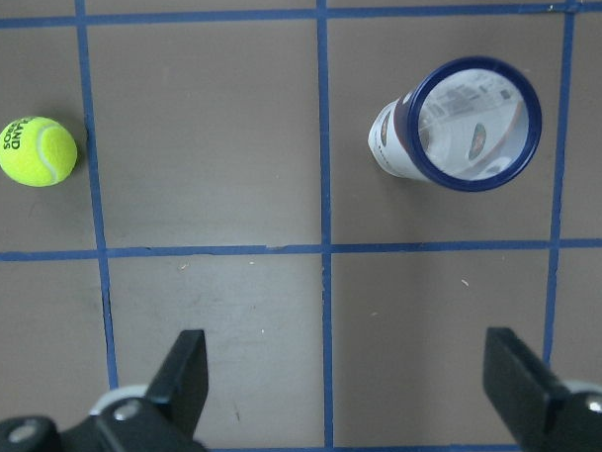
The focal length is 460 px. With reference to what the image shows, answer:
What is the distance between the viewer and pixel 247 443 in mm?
525

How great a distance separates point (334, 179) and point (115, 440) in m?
0.398

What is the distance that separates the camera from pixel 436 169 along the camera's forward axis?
0.263m

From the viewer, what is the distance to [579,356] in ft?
1.625

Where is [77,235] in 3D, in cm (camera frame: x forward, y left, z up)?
(49.2, 23.5, -1.0)

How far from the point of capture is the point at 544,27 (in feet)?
1.447

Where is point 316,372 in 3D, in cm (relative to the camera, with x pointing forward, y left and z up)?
(50.8, -1.7, -16.1)

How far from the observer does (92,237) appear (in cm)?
49.1

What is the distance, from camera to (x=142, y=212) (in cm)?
48.5

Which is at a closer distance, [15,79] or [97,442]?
[97,442]

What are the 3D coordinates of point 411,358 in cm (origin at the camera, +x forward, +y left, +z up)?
(50.2, -12.1, -14.4)

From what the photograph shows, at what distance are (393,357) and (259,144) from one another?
26.9cm

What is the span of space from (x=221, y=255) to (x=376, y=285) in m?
0.166

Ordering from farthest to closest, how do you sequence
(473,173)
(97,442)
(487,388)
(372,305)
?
(372,305), (473,173), (487,388), (97,442)

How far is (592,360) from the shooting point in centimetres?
49.6

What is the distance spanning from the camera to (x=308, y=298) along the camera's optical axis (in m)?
0.494

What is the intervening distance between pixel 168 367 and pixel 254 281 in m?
0.374

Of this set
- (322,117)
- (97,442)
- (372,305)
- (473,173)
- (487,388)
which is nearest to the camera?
(97,442)

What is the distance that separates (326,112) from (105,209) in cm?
25.0

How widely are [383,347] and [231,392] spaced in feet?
0.573

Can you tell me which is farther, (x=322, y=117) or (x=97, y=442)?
(x=322, y=117)

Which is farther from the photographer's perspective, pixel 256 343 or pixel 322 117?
pixel 256 343

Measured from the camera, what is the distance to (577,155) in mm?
460
